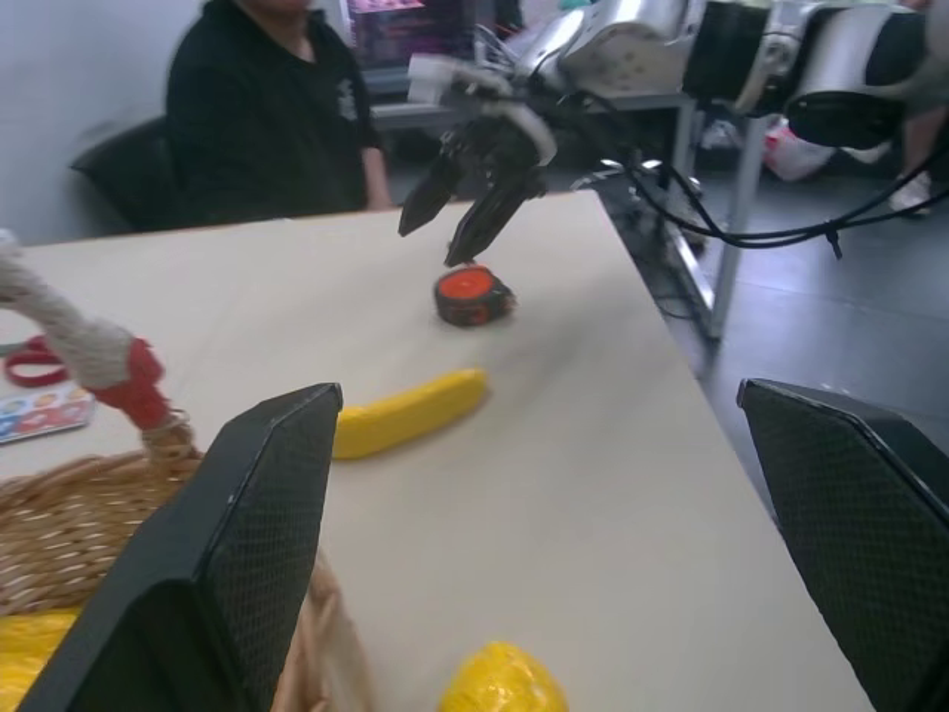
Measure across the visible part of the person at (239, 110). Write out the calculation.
Real size ≈ 35.7 cm
Opposite edges: (165, 117), (368, 98)
Size in the image = √((368 − 165)² + (117 − 98)²) = 204 px
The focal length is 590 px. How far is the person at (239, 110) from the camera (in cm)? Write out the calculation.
Distance from the camera = focal length × real size / size in the image = 590 × 35.7 / 204 = 103.2 cm
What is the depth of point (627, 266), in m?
0.571
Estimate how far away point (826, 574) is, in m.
0.077
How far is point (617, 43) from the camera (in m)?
0.357
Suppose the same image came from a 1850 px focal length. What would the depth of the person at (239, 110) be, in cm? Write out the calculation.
Distance from the camera = focal length × real size / size in the image = 1850 × 35.7 / 204 = 323.8 cm
